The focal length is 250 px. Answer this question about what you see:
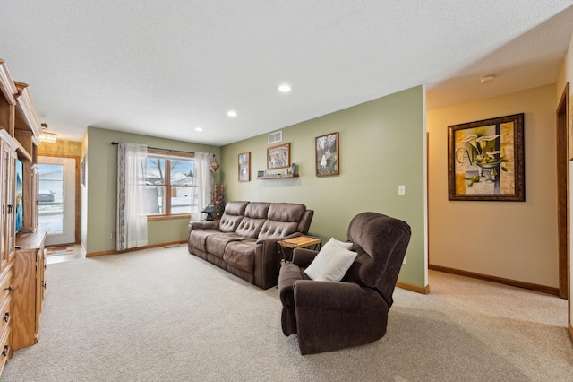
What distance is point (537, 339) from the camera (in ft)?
6.65

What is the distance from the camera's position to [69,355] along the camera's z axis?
1856 millimetres

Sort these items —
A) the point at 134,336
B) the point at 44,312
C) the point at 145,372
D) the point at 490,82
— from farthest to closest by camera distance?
the point at 490,82 → the point at 44,312 → the point at 134,336 → the point at 145,372

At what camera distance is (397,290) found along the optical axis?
3.06m

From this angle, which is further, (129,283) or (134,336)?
(129,283)

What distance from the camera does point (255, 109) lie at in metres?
3.83

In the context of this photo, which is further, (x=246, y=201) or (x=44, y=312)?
(x=246, y=201)

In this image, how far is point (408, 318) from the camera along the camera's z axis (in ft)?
7.75

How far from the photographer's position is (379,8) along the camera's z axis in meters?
1.75

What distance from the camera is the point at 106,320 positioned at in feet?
7.72

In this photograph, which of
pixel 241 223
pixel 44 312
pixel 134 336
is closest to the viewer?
pixel 134 336

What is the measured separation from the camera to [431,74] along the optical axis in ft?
8.97

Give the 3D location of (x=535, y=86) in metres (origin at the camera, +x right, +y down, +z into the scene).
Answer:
(3.10, -1.30, 3.07)

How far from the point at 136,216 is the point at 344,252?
4.67 meters

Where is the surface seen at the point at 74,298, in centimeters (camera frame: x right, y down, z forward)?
(-244, 124, 284)

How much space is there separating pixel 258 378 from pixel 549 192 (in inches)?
152

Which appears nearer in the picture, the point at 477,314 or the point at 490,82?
the point at 477,314

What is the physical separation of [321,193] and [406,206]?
4.49ft

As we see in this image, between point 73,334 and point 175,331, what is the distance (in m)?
0.84

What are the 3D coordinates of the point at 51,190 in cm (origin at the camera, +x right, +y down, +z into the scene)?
(-551, -1, 577)

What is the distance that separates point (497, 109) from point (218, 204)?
5459mm

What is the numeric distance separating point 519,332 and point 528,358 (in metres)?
0.41

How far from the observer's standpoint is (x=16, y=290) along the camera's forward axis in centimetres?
194
